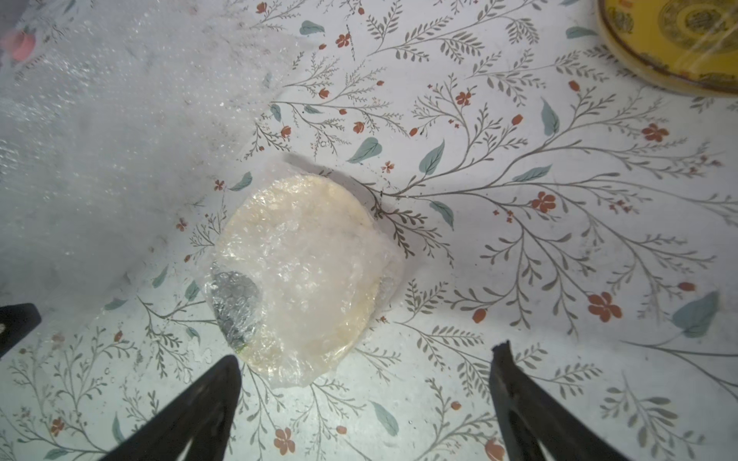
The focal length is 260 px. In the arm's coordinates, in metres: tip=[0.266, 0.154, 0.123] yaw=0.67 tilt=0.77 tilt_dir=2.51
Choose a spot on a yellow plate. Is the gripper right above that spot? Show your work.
Yellow plate: at (642, 34)
Spot straight below the gripper: (402, 336)
Error right in the picture ≈ 0.188 m
Error up in the picture ≈ 0.207 m
Picture right, in the arm's axes = (cos(yaw), sin(yaw)) = (cos(0.67), sin(0.67)) = (0.784, 0.621)
Picture up, in the arm's axes = (-sin(yaw), cos(yaw)) = (-0.621, 0.784)
Move = error right · picture right + error up · picture up = 0.188 · (0.784, 0.621) + 0.207 · (-0.621, 0.784) = (0.019, 0.279) m
New position = tip + move = (0.266, 0.154) + (0.019, 0.279) = (0.285, 0.433) m
Length of the move = √(0.019² + 0.279²) = 0.280 m
Lined up (within 0.02 m)? 0.280 ≥ 0.02, so no
